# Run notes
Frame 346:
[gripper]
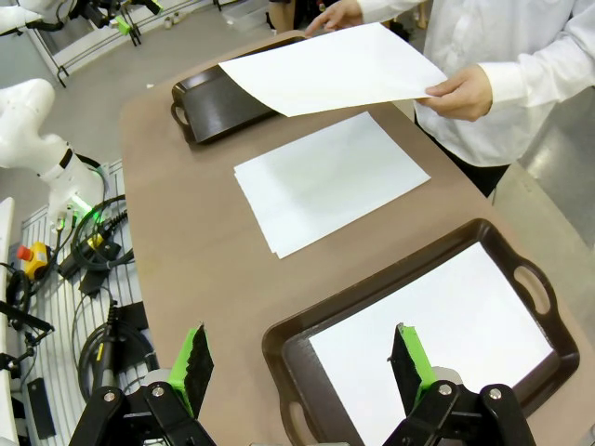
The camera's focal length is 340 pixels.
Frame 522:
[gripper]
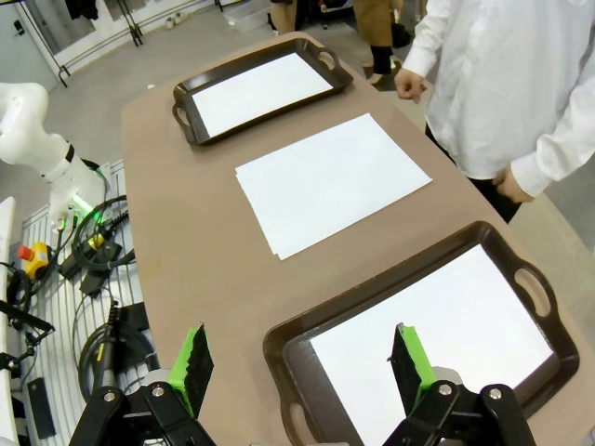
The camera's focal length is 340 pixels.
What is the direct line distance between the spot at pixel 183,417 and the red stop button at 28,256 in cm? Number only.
92.9
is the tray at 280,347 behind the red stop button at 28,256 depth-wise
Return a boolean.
False
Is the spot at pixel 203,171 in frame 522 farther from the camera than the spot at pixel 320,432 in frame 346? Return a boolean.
True
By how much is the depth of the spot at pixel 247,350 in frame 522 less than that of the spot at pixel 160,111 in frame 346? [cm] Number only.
33.6
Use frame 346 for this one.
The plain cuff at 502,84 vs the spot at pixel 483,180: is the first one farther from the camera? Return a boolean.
False
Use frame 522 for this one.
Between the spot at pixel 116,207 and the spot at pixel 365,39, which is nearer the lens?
spot at pixel 116,207
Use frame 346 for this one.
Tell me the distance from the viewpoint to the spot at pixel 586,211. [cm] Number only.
136.7
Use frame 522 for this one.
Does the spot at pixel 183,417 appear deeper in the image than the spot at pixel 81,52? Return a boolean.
False
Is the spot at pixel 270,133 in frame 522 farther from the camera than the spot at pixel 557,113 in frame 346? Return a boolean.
False
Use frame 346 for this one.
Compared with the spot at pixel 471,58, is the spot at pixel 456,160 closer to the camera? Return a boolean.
False
